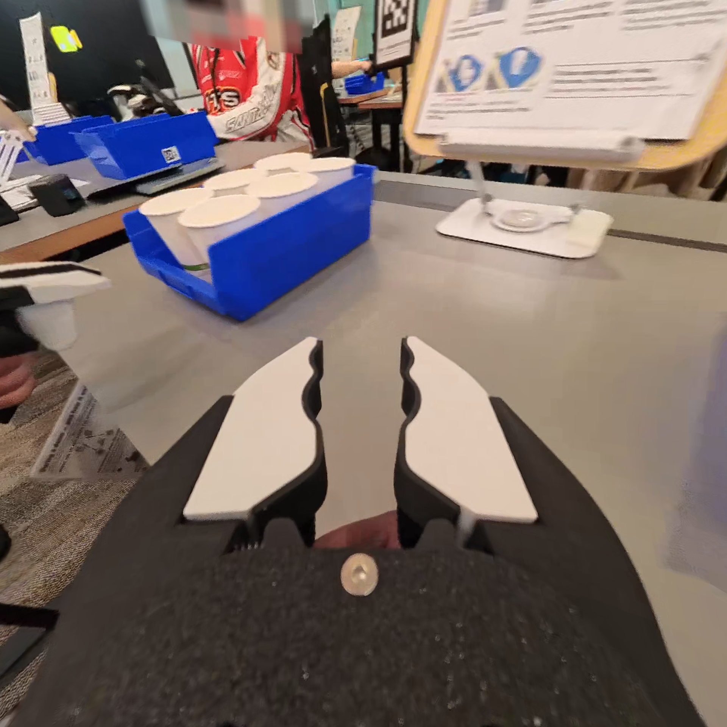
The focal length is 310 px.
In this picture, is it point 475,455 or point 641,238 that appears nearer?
point 475,455

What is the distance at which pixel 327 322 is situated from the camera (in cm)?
36.1

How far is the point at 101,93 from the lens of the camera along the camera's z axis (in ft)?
9.11

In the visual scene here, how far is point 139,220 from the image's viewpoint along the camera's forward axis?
41.6 centimetres

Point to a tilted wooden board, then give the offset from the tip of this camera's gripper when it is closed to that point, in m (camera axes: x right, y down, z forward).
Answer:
(422, 142), offset (0.080, -0.289, 0.269)

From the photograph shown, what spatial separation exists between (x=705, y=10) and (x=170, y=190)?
2.739ft

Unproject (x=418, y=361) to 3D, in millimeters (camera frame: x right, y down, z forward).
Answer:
(20, -1, 109)

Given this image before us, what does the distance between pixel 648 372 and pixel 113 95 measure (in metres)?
1.63

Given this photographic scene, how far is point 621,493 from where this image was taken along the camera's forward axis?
0.654ft

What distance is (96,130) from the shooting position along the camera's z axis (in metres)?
0.83

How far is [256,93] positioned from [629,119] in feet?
3.86

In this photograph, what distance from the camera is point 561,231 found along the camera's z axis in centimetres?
45.0

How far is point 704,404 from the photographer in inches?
9.35

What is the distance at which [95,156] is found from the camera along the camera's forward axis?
794 millimetres

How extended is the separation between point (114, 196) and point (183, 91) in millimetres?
3856

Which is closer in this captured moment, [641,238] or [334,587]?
[334,587]

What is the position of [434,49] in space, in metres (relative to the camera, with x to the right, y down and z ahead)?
(0.089, -0.394, 0.383)

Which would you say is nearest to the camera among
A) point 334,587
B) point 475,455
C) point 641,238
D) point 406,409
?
point 334,587
